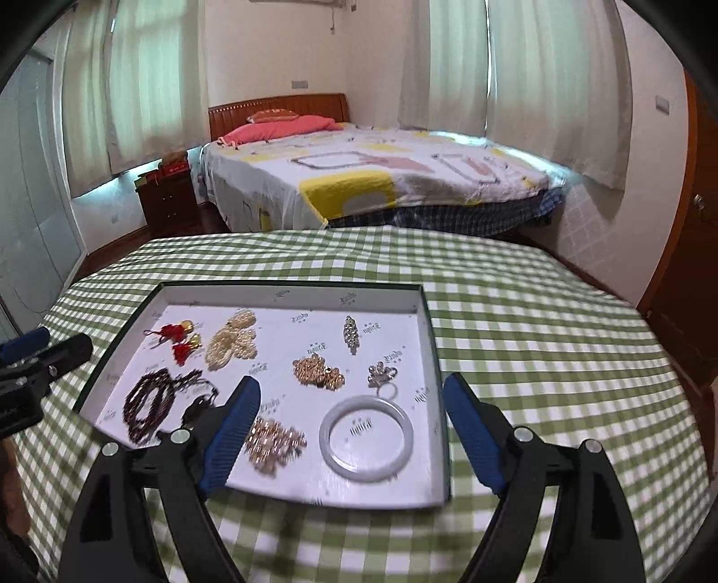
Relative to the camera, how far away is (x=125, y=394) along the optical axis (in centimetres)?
20.8

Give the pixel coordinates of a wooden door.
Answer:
[691,269]

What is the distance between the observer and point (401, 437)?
19.1cm

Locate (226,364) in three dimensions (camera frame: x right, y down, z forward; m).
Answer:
(-0.122, 0.056, 0.247)

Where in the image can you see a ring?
(384, 377)

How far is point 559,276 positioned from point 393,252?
31.8 cm

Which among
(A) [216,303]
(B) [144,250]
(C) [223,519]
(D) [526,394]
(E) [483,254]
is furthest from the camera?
(B) [144,250]

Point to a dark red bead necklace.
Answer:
[148,404]

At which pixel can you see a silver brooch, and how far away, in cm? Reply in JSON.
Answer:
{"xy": [351, 334], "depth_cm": 27.5}

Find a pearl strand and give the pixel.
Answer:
(231, 339)

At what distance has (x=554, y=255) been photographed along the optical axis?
130.1cm

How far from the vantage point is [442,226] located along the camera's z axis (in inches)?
28.65

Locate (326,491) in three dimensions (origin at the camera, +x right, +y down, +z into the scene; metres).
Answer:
(-0.016, 0.127, 0.159)

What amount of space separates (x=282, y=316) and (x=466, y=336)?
0.658 ft

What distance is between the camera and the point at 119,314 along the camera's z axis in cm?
31.3

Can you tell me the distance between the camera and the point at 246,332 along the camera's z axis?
27.3 centimetres

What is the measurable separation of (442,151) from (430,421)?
3.589 feet

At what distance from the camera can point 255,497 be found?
15.3 cm

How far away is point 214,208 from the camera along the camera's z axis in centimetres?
211.2

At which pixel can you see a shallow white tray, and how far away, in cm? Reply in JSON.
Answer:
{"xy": [292, 296], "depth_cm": 30.1}

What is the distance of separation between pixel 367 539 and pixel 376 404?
0.108 meters

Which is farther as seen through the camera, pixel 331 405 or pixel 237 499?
pixel 331 405

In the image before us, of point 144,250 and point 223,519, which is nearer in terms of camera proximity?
point 223,519
